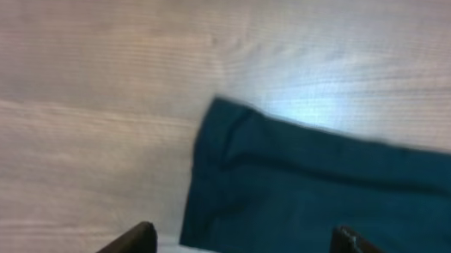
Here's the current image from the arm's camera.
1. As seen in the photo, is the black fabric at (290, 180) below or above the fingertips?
above
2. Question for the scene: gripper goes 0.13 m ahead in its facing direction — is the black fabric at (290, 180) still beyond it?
yep
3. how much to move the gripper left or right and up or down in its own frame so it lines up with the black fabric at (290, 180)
right by 0.065 m / down by 0.154 m
